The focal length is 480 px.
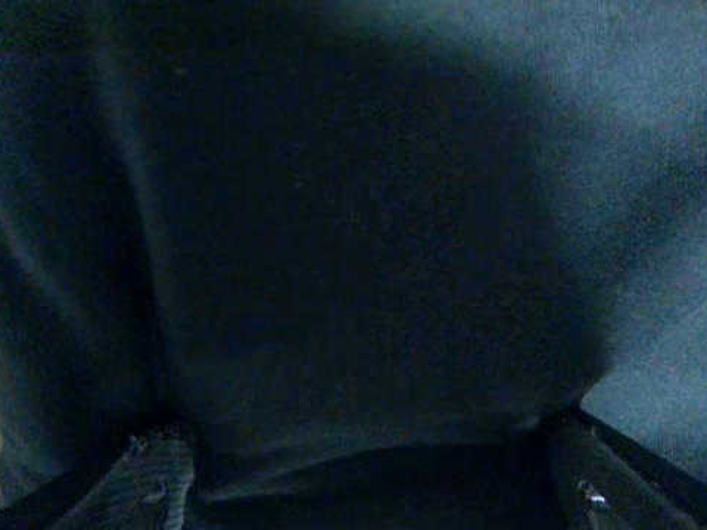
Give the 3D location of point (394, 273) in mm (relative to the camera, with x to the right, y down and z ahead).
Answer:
(8, 2, 91)

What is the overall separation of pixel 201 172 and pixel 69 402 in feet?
0.168

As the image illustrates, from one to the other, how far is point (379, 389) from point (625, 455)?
45mm

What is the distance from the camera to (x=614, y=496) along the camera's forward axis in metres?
0.071

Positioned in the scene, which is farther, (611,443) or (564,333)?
(564,333)

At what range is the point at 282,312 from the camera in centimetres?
9.1

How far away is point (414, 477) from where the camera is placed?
0.347ft

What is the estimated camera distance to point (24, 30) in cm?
8.0

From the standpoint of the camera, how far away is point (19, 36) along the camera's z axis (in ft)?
0.262

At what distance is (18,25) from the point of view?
8.0cm

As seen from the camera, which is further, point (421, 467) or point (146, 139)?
point (421, 467)

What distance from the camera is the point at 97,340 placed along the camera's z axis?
3.63 inches

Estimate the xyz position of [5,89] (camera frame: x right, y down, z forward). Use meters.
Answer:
(-0.058, -0.029, 0.081)

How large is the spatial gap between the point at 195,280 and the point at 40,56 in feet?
0.146

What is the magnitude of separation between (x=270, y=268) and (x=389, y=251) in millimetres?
22

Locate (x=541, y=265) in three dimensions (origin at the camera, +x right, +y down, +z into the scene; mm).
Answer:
(36, 0, 91)

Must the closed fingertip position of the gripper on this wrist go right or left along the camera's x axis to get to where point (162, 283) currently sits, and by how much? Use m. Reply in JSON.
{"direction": "left", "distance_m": 0.038}

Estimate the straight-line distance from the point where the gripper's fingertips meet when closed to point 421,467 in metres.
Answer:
0.020

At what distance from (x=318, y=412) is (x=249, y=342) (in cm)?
2.1

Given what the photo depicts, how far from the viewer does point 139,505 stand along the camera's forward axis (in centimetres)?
7.8

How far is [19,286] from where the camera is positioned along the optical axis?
89mm

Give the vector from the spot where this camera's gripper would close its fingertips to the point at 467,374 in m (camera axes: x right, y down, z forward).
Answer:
(0.020, -0.011, 0.002)

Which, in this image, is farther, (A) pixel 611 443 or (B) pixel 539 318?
(B) pixel 539 318
